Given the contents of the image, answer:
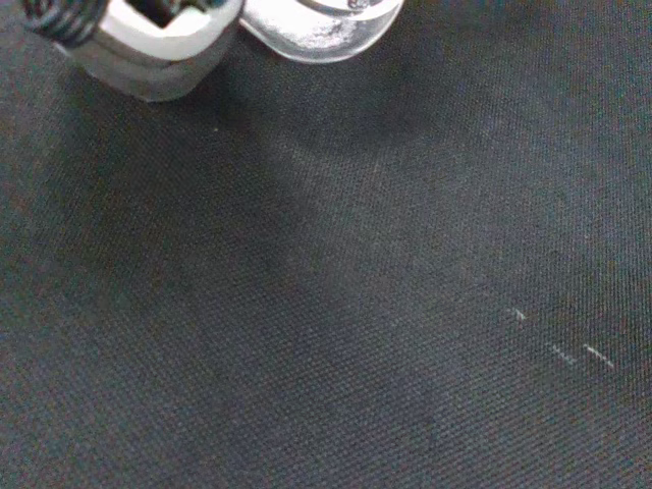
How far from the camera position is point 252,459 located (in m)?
0.090

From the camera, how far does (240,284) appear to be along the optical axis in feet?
0.338

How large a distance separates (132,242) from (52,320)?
0.017 meters

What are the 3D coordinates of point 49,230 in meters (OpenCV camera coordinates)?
(-0.046, -0.002, 0.103)

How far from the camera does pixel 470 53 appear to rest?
13.6cm

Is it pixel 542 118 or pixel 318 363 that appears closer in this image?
pixel 318 363

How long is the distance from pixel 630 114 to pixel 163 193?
3.83 inches

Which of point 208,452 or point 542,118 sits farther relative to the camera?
point 542,118

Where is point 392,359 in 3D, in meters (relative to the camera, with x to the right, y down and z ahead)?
(0.010, 0.018, 0.100)

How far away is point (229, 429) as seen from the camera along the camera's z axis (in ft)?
0.301

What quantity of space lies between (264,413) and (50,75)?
7.6 cm

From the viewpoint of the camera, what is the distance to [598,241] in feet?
0.381

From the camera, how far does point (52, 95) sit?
116 mm

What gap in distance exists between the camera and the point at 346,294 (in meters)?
0.105

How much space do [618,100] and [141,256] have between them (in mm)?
104

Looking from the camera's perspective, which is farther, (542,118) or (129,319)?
(542,118)

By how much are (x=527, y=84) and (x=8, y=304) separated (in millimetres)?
108

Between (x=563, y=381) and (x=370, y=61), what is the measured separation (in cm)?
7.4

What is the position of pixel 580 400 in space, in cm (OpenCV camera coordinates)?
(4.0, 2.5, 10.1)

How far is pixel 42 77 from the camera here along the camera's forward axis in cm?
11.8

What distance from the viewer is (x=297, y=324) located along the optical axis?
10.1cm
